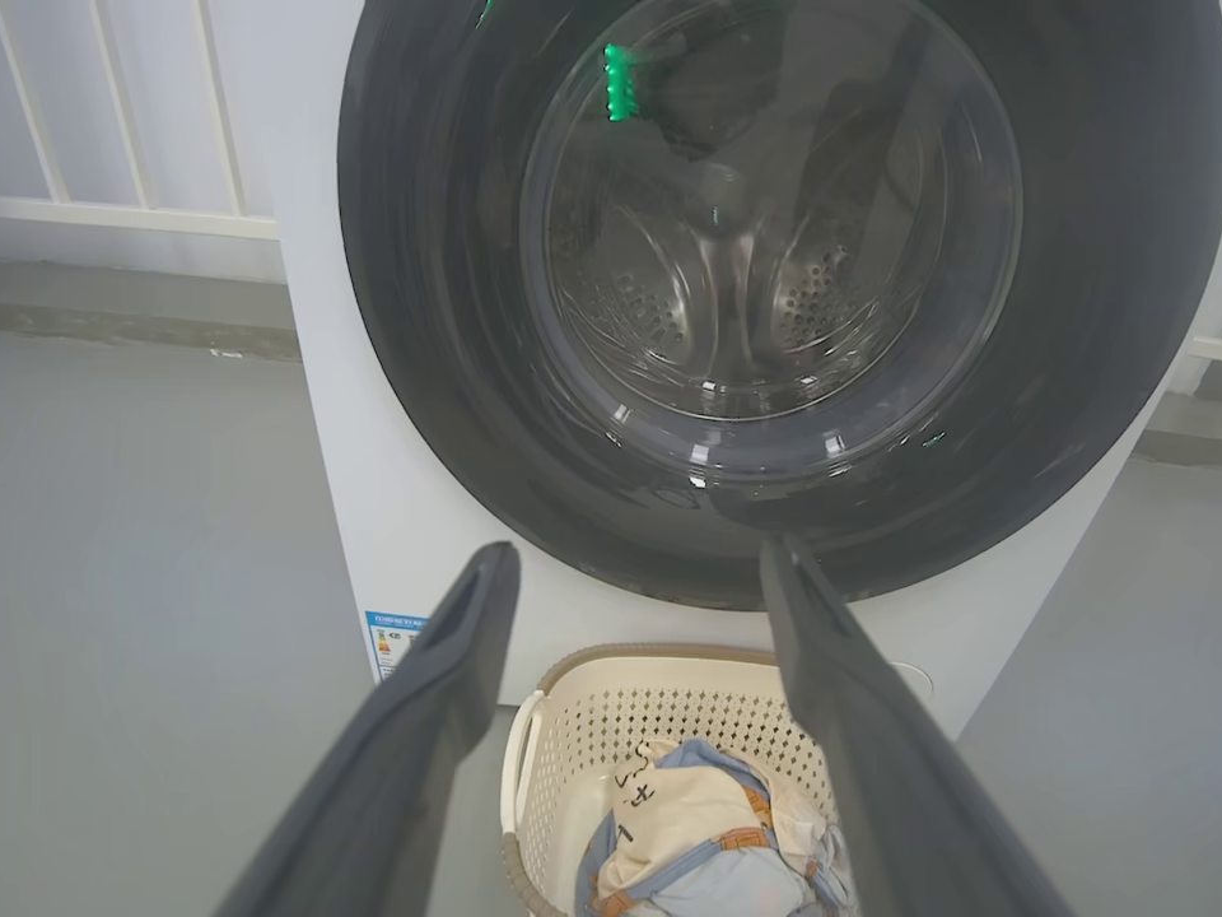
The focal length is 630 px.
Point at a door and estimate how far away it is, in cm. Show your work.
Position in the image: (1116, 256)
Edges: (357, 305), (1197, 305)
Apparent size = 1197 - 357 = 840 px
Actual size ≈ 45.7 cm
Distance = focal length × actual size / apparent size = 630 × 45.7 / 840 = 34.3 cm
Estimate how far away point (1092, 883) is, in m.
0.511
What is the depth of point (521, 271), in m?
0.383
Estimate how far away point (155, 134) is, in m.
1.068
